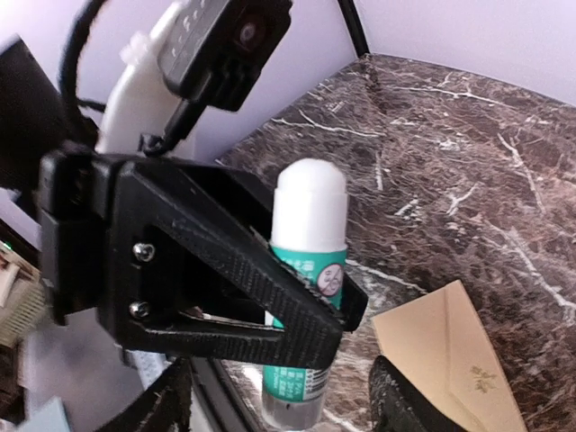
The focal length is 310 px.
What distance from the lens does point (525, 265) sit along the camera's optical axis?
27.3 cm

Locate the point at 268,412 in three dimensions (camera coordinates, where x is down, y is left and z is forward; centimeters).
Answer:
(6.6, 0.4, 9.0)

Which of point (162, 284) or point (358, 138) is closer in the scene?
point (162, 284)

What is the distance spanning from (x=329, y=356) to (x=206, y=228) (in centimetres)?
4.7

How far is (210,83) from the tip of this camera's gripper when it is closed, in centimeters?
10.2

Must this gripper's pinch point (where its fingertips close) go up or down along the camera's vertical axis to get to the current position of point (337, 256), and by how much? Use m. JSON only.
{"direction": "up", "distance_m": 0.041}

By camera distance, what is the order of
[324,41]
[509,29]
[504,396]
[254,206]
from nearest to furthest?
1. [254,206]
2. [504,396]
3. [509,29]
4. [324,41]

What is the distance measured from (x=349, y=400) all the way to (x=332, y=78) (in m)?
0.701

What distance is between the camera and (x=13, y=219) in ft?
1.669

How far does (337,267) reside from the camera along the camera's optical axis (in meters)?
0.084

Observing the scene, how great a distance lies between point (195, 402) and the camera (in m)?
0.330

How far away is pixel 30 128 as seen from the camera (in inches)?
4.35

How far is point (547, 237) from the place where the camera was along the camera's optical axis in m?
0.276

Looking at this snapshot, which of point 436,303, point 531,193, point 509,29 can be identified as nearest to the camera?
point 436,303

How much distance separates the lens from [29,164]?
11.8 centimetres

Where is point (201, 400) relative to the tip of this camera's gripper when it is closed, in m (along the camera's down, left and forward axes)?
(0.177, 0.099, 0.238)

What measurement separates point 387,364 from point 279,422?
0.135 feet

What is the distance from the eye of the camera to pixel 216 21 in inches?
3.37

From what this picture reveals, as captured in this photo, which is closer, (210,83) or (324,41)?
(210,83)

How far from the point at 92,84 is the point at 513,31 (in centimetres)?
81.6

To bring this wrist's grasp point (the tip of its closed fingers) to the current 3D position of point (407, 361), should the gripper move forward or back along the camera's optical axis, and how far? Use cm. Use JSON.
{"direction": "forward", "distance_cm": 18.0}

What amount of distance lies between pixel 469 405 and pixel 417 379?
62 mm

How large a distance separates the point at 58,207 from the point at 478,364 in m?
0.343

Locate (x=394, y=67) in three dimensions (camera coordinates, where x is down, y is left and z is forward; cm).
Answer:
(-36.0, -27.6, 64.8)

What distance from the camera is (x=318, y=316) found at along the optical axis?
0.074 m

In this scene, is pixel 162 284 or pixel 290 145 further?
pixel 290 145

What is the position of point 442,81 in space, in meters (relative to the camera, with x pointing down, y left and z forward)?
(-0.283, -0.340, 0.542)
